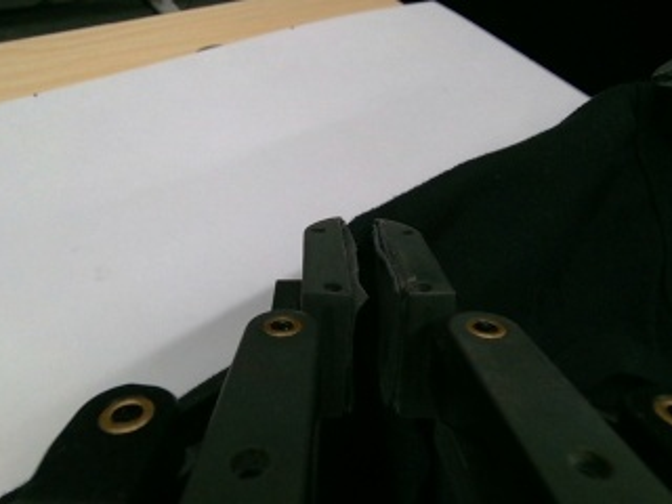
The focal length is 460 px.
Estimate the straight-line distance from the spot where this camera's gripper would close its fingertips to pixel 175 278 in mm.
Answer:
133

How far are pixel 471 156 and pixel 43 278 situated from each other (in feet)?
0.885

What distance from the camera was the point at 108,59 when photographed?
33.9 cm

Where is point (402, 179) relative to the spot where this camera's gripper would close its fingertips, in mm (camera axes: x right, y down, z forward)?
(34, -53, 178)

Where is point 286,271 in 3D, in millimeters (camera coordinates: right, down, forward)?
(-25, 10, 230)

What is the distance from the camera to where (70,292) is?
0.199 metres

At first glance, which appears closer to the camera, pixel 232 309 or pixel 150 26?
pixel 232 309

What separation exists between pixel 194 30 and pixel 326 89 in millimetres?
145

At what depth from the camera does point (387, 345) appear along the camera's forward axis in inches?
3.60

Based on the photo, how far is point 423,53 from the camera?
39.9cm

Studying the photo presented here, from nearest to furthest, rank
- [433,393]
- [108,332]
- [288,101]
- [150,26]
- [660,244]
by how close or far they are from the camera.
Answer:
[433,393]
[108,332]
[660,244]
[288,101]
[150,26]

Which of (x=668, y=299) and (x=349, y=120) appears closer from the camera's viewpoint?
(x=668, y=299)

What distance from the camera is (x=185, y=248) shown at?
22.6 cm

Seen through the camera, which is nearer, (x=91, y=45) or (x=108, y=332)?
(x=108, y=332)

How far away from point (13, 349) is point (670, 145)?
11.63 inches

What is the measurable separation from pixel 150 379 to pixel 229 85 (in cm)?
21.3

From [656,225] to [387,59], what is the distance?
24.3 centimetres

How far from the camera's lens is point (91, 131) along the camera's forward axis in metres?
0.262

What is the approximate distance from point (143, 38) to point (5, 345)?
0.929 ft

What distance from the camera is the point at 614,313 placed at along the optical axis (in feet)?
0.739

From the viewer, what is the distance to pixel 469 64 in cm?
40.6

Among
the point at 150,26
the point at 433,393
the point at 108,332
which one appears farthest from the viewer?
the point at 150,26

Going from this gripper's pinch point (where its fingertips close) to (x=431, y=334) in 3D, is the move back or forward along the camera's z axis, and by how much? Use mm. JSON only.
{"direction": "back", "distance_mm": 31}

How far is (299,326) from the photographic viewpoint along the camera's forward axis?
0.075 m

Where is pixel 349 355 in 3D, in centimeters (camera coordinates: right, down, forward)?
(0.2, 1.9, 8.5)

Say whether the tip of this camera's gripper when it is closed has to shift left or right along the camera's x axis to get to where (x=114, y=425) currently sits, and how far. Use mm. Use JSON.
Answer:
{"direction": "left", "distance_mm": 36}

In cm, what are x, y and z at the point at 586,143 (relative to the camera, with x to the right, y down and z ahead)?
(10.8, -4.7, 19.8)
